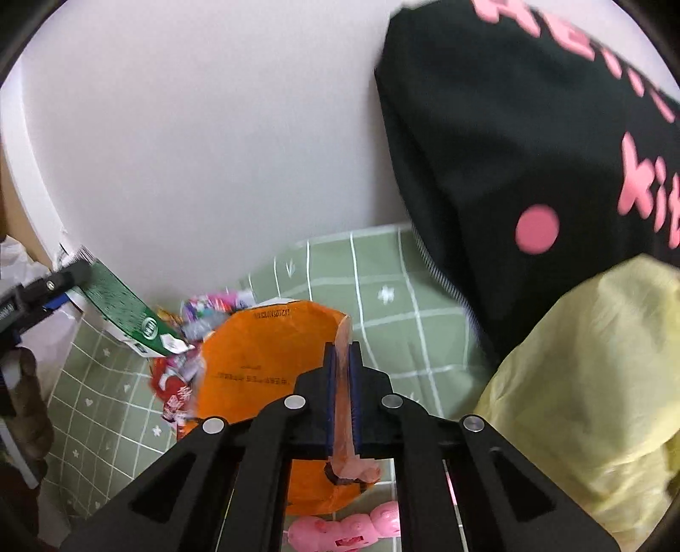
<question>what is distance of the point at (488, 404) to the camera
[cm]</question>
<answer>I'd estimate 14.7 cm.</answer>
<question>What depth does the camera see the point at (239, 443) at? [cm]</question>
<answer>Approximately 6.4 cm.</answer>
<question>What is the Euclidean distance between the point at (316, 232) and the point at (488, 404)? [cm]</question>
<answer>Around 23.8 cm, point to point.</answer>
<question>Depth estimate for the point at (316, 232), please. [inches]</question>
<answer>About 11.3 in.</answer>
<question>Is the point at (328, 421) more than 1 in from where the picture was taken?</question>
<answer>yes</answer>
